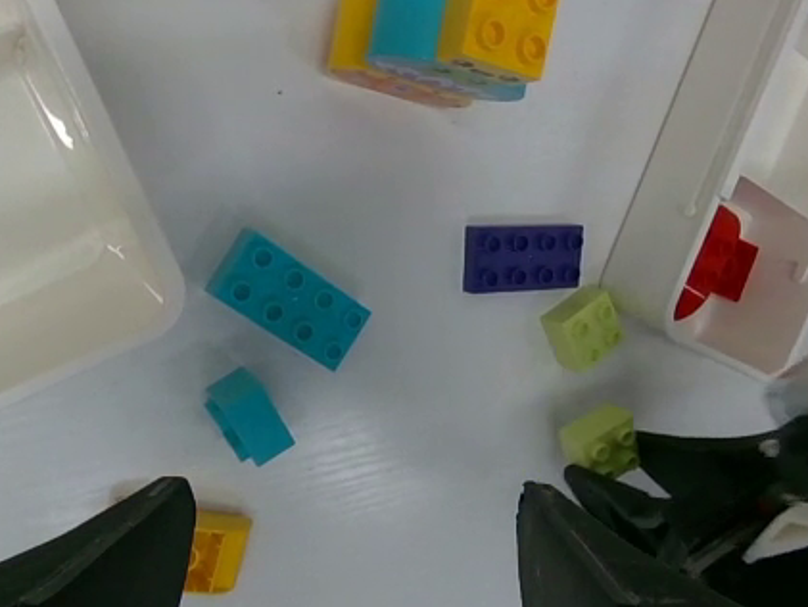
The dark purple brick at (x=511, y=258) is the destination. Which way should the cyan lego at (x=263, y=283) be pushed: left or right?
right
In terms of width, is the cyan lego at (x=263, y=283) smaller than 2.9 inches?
yes
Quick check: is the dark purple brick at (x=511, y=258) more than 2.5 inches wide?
no
